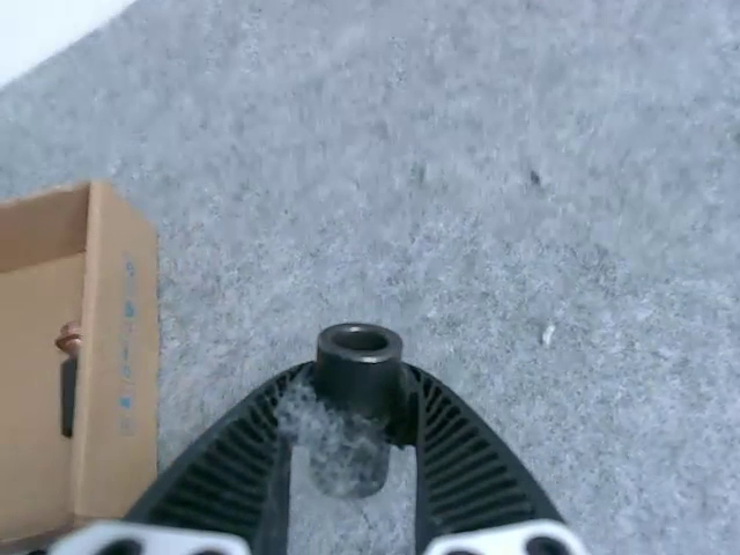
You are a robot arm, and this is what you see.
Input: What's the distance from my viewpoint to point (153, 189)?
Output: 0.305 metres
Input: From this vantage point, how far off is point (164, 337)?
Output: 0.263 metres
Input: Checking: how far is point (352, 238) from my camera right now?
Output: 0.269 metres
